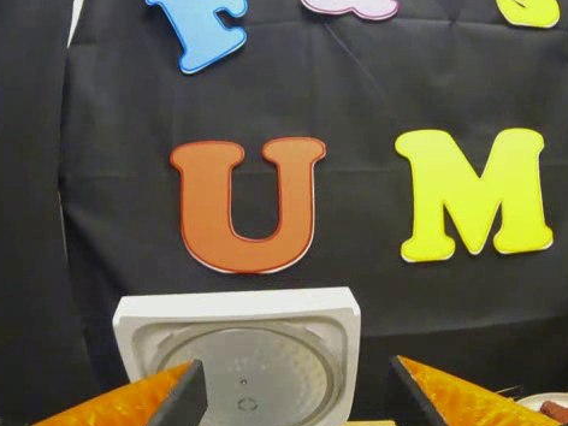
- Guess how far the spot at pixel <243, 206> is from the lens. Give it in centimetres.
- Roughly 80.3 centimetres from the viewpoint.
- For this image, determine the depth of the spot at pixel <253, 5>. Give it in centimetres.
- Estimated at 80.0 centimetres.
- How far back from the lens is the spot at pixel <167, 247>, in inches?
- About 31.6 inches from the camera.
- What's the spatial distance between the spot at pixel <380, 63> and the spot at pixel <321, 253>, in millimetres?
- They're about 490 millimetres apart.
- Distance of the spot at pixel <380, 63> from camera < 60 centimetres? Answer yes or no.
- no
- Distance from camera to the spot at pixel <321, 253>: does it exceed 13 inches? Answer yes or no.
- yes
